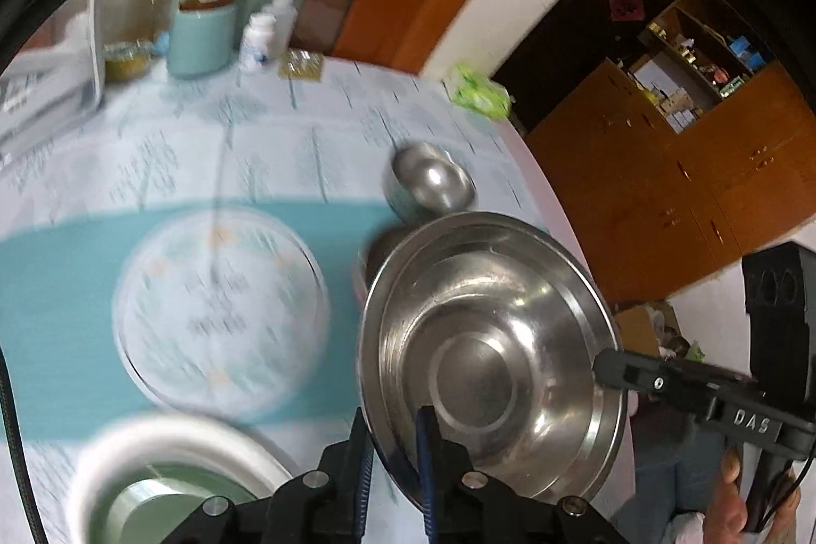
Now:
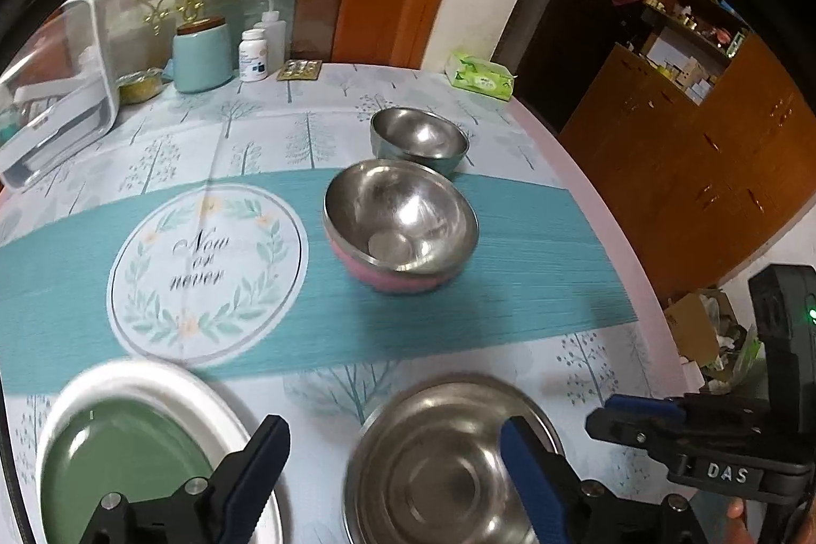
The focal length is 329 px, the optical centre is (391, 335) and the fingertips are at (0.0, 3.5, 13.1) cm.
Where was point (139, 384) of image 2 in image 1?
[184, 443]
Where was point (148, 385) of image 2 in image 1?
[195, 444]
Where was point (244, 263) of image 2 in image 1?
[266, 310]
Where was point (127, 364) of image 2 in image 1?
[165, 421]
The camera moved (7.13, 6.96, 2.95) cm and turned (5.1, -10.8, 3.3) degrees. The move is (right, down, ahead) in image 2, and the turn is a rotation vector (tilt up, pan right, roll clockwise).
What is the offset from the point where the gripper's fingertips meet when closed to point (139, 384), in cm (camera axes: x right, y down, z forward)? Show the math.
Same point in image 1: (184, 443)
Lens distortion: too large to triangulate
Estimated depth ≈ 18.5 cm
Right of the camera ≈ -18.4 cm
Down from the camera ≈ 3.5 cm
From the fingertips = (right, down, depth) - fingertips = (-18.4, 3.5, 18.5) - (0.0, 3.5, 13.1) = (-18.4, 0.0, 5.4) cm
Is that point where the fingertips would close? no
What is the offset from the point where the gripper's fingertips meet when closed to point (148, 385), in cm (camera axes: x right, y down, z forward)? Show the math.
Same point in image 1: (195, 444)
Lens distortion: too large to triangulate
Estimated depth ≈ 18.7 cm
Right of the camera ≈ -17.5 cm
Down from the camera ≈ 3.6 cm
From the fingertips = (right, down, depth) - fingertips = (-17.5, 3.6, 18.7) - (0.0, 3.5, 13.1) = (-17.5, 0.1, 5.6) cm
Is that point where the fingertips would close? no
